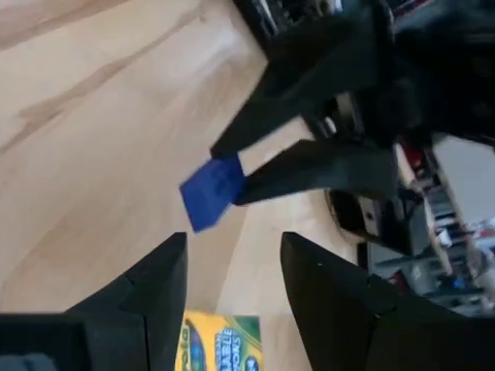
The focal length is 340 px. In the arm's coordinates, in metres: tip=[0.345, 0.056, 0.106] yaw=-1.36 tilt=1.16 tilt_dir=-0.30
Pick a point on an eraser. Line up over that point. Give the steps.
Eraser: pixel (212, 193)
Spot straight below the gripper: (55, 302)
Offset right in the picture ≈ 0.005 m
Offset up in the picture ≈ 0.027 m
Picture right, in the arm's axes = (cos(yaw), sin(yaw)) = (cos(-1.36), sin(-1.36)) = (0.209, -0.978)
Picture up, in the arm's axes = (-sin(yaw), cos(yaw)) = (0.978, 0.209)
Move = offset right * picture right + offset up * picture up = 0.005 * (0.209, -0.978) + 0.027 * (0.978, 0.209) = (0.027, 0.001) m
Goal = tip + move = (0.345, 0.056) + (0.027, 0.001) = (0.372, 0.057) m
Distance to move = sqrt(0.027^2 + 0.001^2) = 0.027 m
Lined up already (within 0.02 m)? 0.027 >= 0.02, so no
